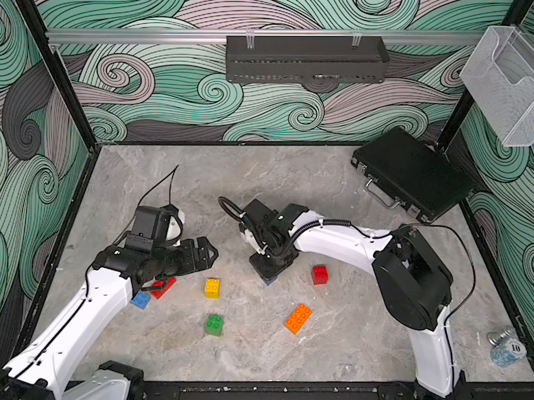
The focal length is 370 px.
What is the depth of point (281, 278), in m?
0.94
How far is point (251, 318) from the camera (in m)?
0.87
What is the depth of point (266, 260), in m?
0.81
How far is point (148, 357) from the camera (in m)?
0.81
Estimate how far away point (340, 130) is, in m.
1.25
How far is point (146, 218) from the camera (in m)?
0.64
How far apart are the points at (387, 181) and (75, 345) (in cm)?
89.0
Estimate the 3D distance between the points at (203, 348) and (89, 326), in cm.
41.0
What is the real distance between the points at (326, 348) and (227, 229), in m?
0.39
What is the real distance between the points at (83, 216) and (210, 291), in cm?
45.3
